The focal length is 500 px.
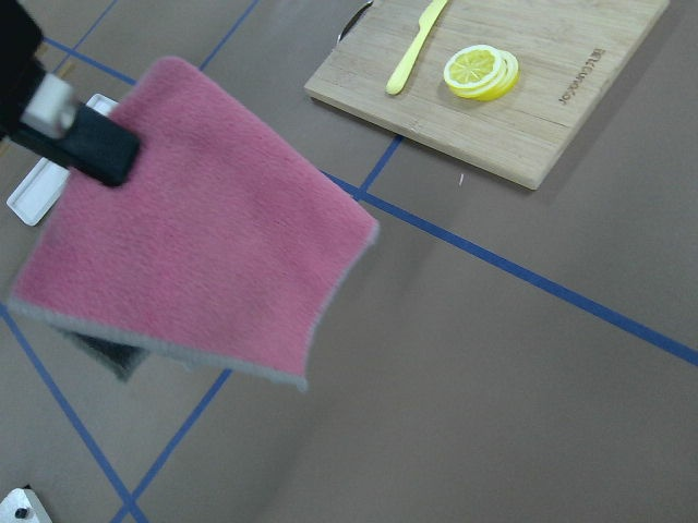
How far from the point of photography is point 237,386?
1.687ft

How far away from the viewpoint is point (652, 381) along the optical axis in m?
0.369

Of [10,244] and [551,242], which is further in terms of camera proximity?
[10,244]

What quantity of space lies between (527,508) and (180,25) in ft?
2.891

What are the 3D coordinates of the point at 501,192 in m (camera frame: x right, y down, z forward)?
(0.145, -0.065, 0.484)

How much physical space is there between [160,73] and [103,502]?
474 mm

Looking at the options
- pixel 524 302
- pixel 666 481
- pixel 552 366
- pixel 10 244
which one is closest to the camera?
pixel 666 481

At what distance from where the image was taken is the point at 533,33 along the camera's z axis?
1.742 ft

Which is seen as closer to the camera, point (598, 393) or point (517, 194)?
point (598, 393)

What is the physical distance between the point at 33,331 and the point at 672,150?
30.50 inches

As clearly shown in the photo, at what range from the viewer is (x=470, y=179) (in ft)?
1.656

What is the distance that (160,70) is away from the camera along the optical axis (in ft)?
0.766

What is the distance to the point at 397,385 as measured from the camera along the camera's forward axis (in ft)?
1.462

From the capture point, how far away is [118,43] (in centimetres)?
93.8

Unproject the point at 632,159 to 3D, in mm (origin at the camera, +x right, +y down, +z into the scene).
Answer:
(249, -89, 445)

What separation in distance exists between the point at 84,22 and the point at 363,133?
0.799 metres

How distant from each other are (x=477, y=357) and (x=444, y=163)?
20.8 centimetres

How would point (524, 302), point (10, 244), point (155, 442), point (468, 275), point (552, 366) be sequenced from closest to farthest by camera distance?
point (552, 366) → point (524, 302) → point (468, 275) → point (155, 442) → point (10, 244)

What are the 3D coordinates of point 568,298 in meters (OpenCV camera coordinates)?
(0.181, 0.032, 0.418)

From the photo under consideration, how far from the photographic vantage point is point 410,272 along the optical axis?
48.7 cm

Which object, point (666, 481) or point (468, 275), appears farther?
point (468, 275)

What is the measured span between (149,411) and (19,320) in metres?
0.306

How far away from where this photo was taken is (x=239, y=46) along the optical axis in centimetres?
77.0
